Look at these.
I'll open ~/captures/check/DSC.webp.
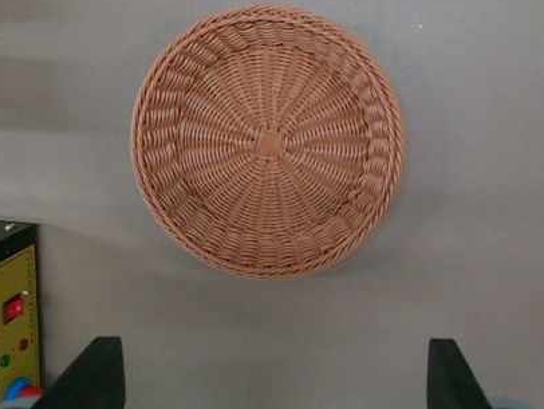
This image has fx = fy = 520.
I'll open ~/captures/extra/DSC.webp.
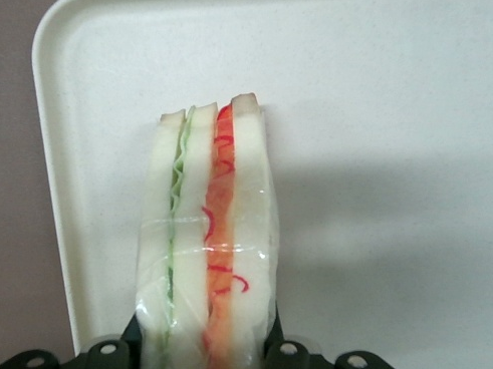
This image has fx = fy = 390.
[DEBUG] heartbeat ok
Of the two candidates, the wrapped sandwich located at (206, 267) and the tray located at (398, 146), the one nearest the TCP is the wrapped sandwich.
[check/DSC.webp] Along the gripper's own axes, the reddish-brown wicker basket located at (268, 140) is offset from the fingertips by 4.2 cm left, 2.5 cm up and 44.1 cm forward.
